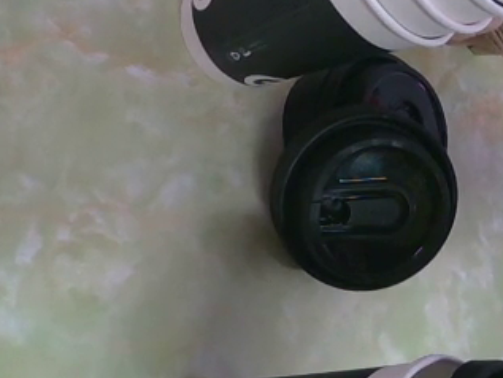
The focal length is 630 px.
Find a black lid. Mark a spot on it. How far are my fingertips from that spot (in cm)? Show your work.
Where the fingertips would meet: at (251, 320), depth ~ 9.5 cm
Black lid: at (362, 204), depth ~ 28.4 cm
Ahead = object depth - fingertip depth = 28.4 - 9.5 = 18.9 cm
Right of the fingertips ~ 5.3 cm
Down from the fingertips ~ 0.6 cm
Total distance = sqrt(ahead**2 + right**2 + down**2) = sqrt(18.9**2 + 5.3**2 + 0.6**2) = 19.6 cm
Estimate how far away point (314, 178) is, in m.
0.278
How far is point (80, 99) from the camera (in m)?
0.259
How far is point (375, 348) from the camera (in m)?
0.344
